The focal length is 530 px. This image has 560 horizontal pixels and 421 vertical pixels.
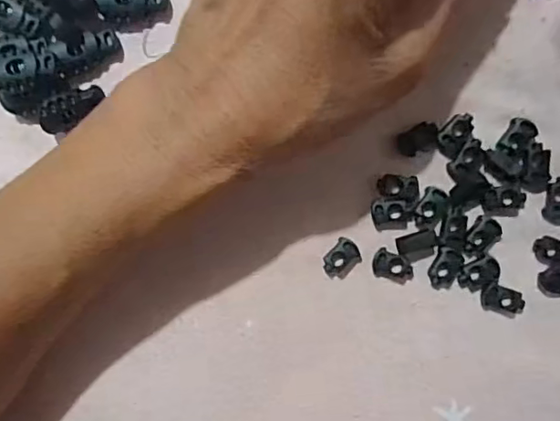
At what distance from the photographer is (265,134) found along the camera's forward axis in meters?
0.168

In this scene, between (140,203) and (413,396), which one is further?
(413,396)

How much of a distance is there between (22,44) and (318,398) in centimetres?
19.5

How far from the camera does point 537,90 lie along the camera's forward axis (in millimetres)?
222

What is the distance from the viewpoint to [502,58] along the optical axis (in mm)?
223

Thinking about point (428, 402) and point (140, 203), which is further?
point (428, 402)

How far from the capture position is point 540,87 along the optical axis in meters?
0.222

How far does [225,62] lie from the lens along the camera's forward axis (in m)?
0.166

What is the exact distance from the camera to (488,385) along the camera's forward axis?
22.5cm

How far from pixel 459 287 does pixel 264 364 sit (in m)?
0.087

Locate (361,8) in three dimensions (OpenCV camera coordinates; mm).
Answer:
(22, -56, 153)

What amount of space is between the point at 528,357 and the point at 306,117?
140 mm

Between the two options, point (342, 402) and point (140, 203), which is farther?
point (342, 402)

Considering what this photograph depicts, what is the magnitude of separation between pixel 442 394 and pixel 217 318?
0.099 m

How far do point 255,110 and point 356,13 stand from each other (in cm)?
3.9

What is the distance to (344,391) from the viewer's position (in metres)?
0.228

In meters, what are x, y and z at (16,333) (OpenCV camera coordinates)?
(-0.095, 0.044, 0.184)

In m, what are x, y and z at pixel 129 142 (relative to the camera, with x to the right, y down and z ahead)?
(-0.049, -0.022, 0.172)

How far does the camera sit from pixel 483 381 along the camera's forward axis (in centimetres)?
22.6

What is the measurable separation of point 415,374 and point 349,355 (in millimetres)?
28

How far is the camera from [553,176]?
221 mm
